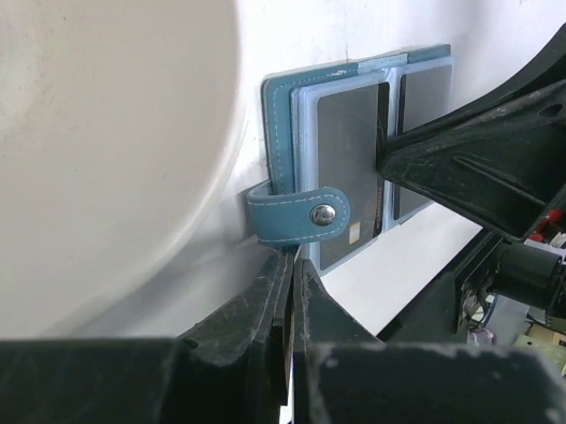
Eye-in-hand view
depth reading for point column 416, row 50	230 mm
distance camera to point column 265, row 420	71 mm
nearer to lens (point column 329, row 228 / point column 2, row 83)	point column 2, row 83
